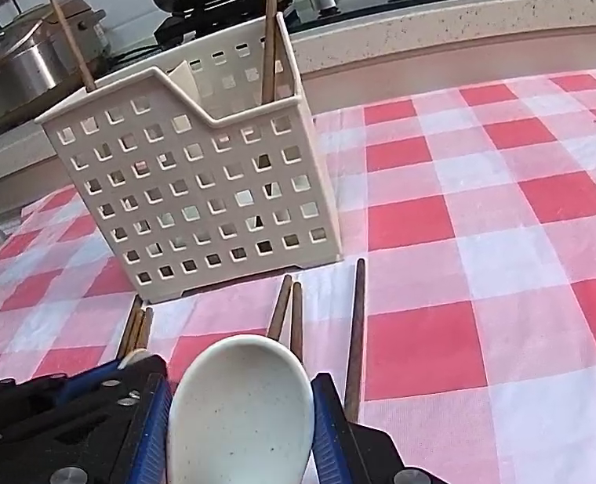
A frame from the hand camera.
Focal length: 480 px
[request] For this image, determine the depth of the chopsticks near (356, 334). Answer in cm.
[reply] Close to 24.4 cm.
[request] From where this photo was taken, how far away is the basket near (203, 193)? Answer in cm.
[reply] Close to 27.5 cm.
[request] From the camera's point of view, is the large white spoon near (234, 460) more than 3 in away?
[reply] Yes.
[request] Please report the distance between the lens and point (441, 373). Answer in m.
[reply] Roughly 0.208 m.
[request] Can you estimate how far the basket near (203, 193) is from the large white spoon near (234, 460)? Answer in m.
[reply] My estimate is 0.188 m.
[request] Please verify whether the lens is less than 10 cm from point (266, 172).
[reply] No.
